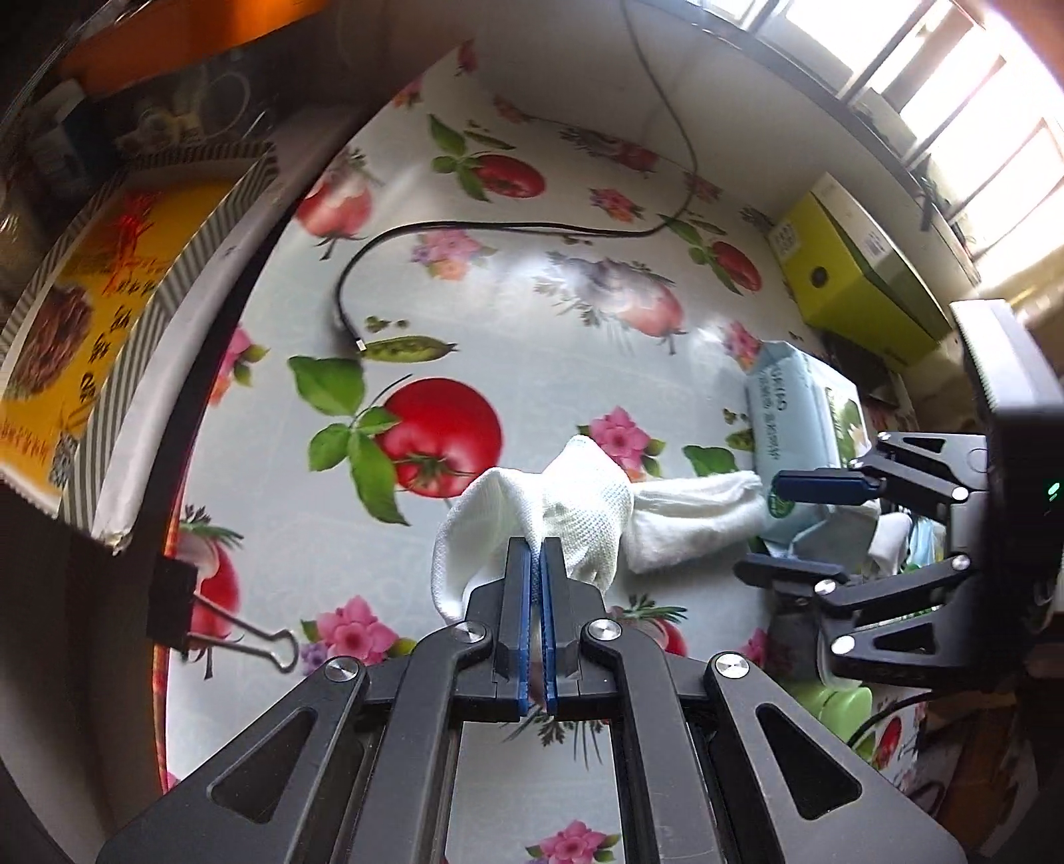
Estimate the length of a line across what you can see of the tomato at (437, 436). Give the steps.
Real size ~ 6.2 cm
Endpoints: (392, 461), (491, 408)
Size in pixels = sqrt((491 - 392)**2 + (461 - 408)**2) = 112 px
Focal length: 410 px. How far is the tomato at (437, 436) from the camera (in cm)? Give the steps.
Depth = focal length * real size / size in pixels = 410 * 6.2 / 112 = 22.7 cm
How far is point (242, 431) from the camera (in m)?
0.181
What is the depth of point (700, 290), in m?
0.320
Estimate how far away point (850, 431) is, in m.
0.221
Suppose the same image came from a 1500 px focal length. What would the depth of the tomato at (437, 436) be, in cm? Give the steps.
Depth = focal length * real size / size in pixels = 1500 * 6.2 / 112 = 83.0 cm
